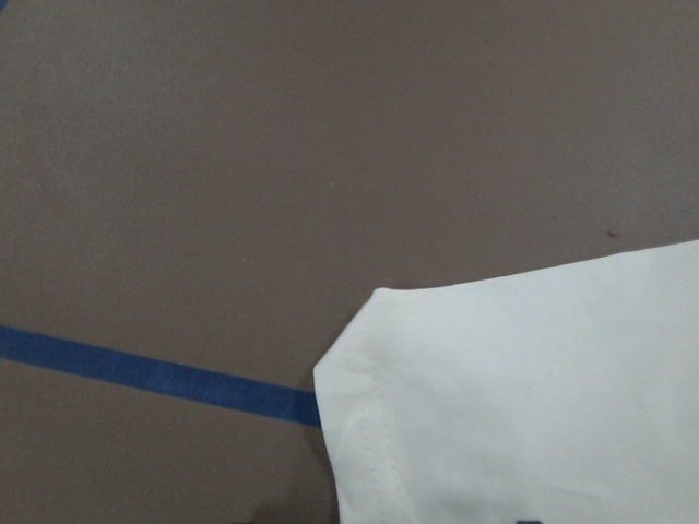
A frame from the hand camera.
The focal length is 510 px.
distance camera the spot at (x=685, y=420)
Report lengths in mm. 154 millimetres
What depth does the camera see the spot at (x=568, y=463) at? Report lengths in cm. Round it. 15 centimetres
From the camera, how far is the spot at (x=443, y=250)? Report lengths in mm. 177 millimetres
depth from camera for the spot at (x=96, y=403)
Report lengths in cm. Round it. 16 centimetres
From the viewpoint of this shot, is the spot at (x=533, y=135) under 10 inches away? Yes
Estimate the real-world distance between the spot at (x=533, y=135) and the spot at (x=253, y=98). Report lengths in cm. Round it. 11 centimetres
